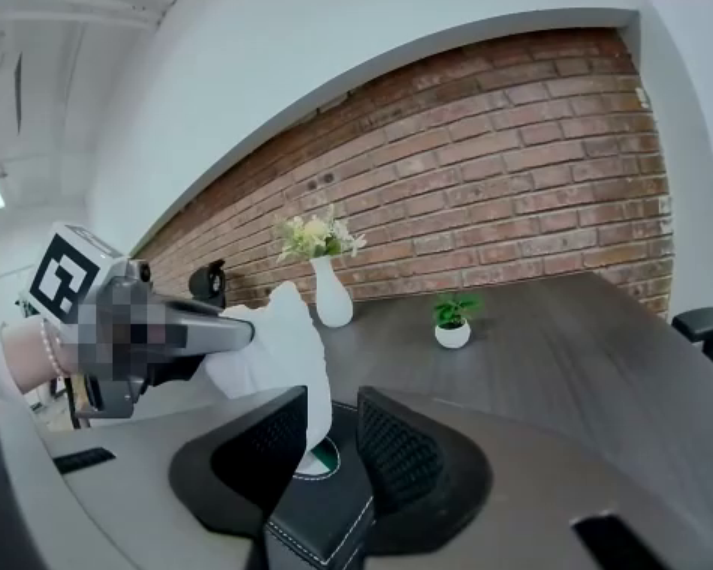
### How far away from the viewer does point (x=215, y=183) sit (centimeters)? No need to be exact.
Somewhere near 94 centimeters.

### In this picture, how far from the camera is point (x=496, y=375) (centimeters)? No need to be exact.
I'd say 30 centimeters.

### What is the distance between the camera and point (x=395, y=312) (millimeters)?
Looks like 635 millimeters.

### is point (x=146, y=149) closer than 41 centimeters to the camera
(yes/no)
no

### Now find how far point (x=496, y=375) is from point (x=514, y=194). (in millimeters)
Best guess: 491 millimeters.

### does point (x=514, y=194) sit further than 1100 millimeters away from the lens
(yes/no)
no

